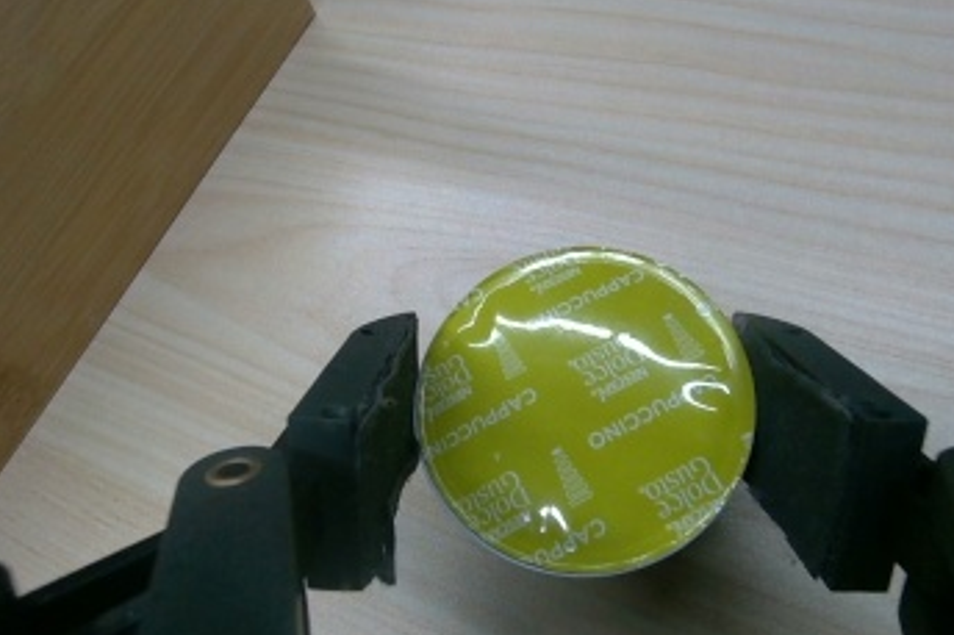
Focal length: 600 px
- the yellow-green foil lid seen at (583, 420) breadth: 1.7 inches
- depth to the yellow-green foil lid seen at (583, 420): 3.1 inches
